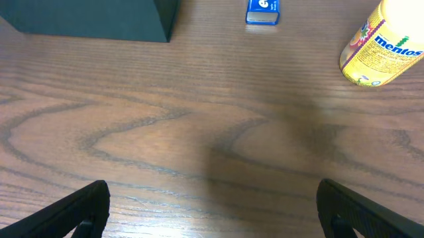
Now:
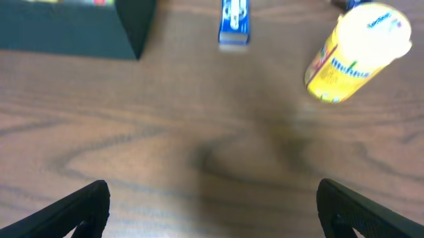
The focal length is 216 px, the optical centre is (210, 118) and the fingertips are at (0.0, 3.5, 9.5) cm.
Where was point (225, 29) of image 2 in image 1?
[254, 7]
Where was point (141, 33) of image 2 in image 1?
[170, 14]
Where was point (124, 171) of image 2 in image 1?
[150, 153]
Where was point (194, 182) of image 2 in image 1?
[217, 165]
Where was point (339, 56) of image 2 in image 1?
[386, 33]
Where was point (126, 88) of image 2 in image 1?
[153, 71]
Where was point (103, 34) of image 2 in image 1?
[134, 15]
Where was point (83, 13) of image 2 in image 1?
out of view
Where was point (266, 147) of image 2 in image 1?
[294, 133]
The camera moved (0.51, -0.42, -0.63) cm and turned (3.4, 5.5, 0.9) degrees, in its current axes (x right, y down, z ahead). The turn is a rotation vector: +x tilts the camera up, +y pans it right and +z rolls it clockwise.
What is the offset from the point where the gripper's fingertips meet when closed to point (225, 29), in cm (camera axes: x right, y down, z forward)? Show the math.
Match in image 1: (254, 7)
Lens distortion: small
With the camera's turn undone = (254, 7) rotated by (-3.4, -5.5, -0.9) degrees = (230, 24)
Parallax in x = 230 - 225 = 5 px, too small to triangulate
Estimated depth: about 26.6 cm
Right of the camera = (x - centre x) * depth / focal length = (225 - 210) * 26.6 / 216 = 1.8 cm
Down from the camera = (y - centre y) * depth / focal length = (29 - 118) * 26.6 / 216 = -11.0 cm
Offset = (right, down, depth) - fingertips = (1.8, -11.0, 26.6) - (0.0, 3.5, 9.5) = (1.8, -14.5, 17.1) cm
Between the fingers? no
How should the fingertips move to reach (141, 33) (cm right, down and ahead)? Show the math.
Match in image 1: (170, 14)
Lens distortion: small
With the camera's turn undone = (170, 14) rotated by (-3.4, -5.5, -0.9) degrees = (148, 28)
Parallax in x = 148 - 141 = 7 px, too small to triangulate
Estimated depth: about 26.8 cm
Right of the camera = (x - centre x) * depth / focal length = (141 - 210) * 26.8 / 216 = -8.6 cm
Down from the camera = (y - centre y) * depth / focal length = (33 - 118) * 26.8 / 216 = -10.5 cm
Offset = (right, down, depth) - fingertips = (-8.6, -10.5, 26.8) - (0.0, 3.5, 9.5) = (-8.6, -14.0, 17.3) cm
Between the fingers? no
